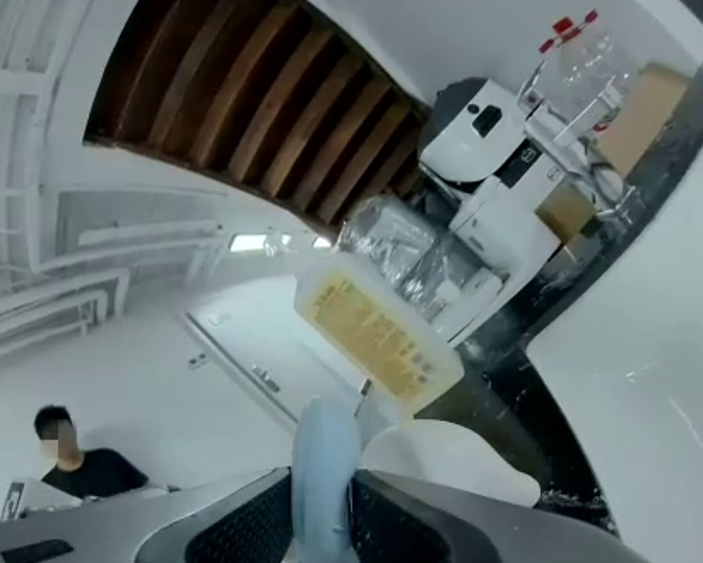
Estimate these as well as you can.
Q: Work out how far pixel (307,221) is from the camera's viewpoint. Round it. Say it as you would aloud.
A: two hundred sixteen centimetres
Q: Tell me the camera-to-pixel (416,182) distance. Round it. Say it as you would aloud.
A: two hundred twenty-eight centimetres
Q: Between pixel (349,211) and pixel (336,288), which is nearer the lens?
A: pixel (336,288)
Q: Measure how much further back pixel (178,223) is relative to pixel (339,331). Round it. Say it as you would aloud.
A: one hundred fifty-six centimetres
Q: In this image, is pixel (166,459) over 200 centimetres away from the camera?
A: no
